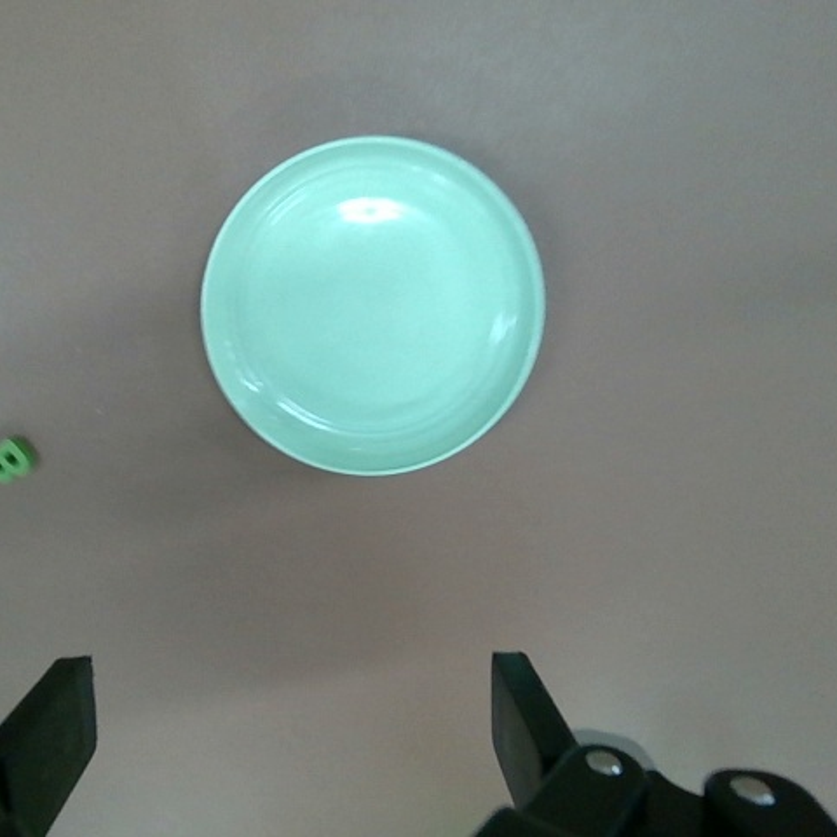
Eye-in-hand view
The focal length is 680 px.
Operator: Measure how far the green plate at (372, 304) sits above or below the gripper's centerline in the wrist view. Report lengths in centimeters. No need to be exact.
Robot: Target offset 10 cm up.
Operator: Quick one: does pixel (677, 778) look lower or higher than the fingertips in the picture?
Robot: Pixel (677, 778) is lower in the picture.
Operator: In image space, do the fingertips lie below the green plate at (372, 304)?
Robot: Yes.
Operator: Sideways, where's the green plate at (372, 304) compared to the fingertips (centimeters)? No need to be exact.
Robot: For the green plate at (372, 304): 3 cm right.
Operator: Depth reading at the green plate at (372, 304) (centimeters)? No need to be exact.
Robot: The depth is 41 cm.
